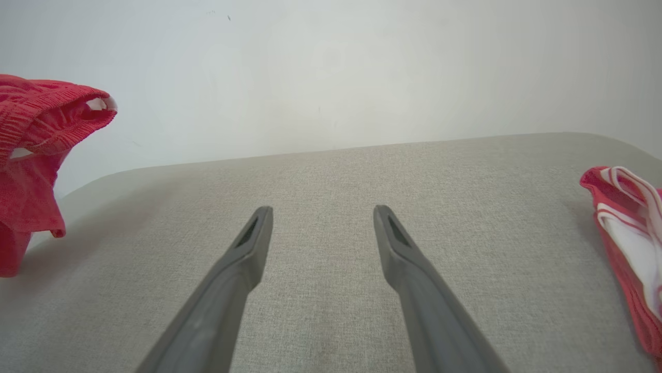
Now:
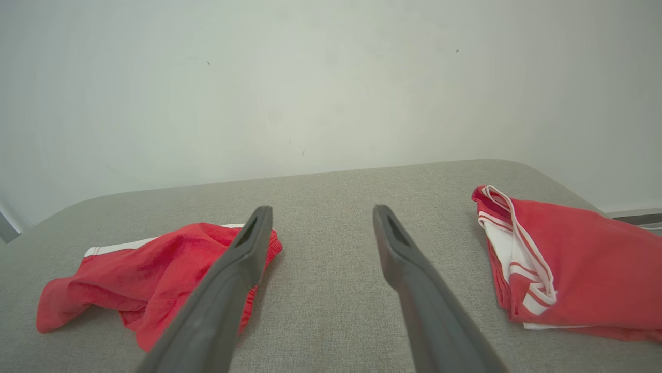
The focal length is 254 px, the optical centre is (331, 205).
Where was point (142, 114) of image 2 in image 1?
[161, 82]
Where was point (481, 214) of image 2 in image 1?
[602, 208]
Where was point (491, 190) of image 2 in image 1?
[620, 174]
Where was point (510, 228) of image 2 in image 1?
[644, 229]
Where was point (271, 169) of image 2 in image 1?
[299, 143]
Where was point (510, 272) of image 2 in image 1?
[658, 300]
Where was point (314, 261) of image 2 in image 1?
[359, 262]
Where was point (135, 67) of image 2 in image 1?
[151, 27]
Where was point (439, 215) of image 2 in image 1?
[526, 204]
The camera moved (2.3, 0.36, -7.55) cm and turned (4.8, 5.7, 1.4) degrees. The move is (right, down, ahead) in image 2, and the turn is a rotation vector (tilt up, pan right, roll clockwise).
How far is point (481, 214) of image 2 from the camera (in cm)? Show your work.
In image 1: (602, 208)
Lens distortion: too large to triangulate
Estimated depth ≈ 28.3 cm
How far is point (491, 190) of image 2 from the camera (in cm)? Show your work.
In image 1: (620, 174)
Lens distortion: too large to triangulate
Estimated depth ≈ 28.8 cm
